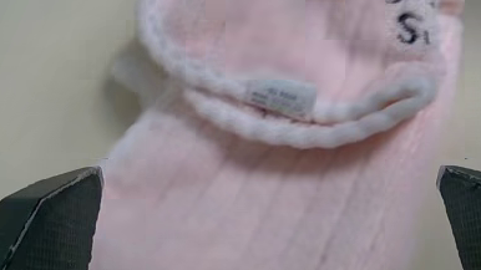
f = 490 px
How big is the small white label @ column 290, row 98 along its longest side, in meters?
Around 0.023 meters, longest side.
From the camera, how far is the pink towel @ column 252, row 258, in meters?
Roughly 0.148 meters.
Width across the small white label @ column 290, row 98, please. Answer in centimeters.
Close to 1.2 centimeters.
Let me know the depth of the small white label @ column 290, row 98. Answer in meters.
Roughly 0.171 meters.
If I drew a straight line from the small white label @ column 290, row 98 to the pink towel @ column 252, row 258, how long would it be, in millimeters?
About 57 millimeters, straight-line.
